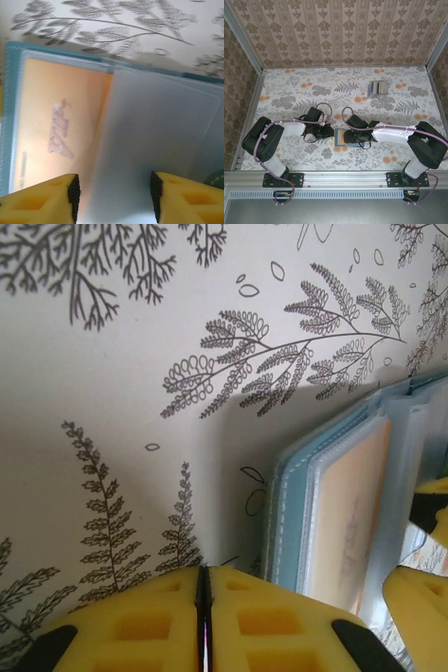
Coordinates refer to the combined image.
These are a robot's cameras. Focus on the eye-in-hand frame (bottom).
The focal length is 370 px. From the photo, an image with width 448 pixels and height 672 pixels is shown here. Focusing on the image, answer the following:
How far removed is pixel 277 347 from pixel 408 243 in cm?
7.1

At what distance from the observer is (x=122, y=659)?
5.6cm

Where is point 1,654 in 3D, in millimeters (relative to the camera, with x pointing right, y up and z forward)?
(-39, -36, 61)

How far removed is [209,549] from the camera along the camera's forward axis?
9.4 cm

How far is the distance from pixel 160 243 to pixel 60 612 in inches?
2.75

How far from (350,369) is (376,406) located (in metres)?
0.02

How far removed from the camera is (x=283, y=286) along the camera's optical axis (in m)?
0.09

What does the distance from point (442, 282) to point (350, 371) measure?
0.07m

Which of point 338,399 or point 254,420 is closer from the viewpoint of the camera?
point 254,420

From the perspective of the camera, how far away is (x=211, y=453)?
85mm

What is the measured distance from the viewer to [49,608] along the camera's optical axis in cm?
6.6

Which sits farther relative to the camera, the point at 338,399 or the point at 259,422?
the point at 338,399

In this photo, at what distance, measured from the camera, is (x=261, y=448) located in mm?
98

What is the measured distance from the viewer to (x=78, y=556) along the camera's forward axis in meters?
0.07

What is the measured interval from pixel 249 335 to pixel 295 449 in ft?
0.10

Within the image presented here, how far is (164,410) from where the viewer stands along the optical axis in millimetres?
72

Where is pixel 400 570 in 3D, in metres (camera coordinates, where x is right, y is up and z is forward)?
(0.062, -0.043, 0.134)

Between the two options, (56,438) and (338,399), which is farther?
(338,399)

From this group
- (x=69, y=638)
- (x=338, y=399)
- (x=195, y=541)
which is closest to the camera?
(x=69, y=638)

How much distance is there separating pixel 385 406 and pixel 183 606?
3.85 inches

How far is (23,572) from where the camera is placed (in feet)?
0.20

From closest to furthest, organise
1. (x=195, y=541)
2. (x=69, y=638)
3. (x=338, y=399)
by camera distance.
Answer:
(x=69, y=638)
(x=195, y=541)
(x=338, y=399)

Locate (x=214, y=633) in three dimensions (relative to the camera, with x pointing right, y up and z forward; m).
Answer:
(-0.002, -0.030, 0.060)
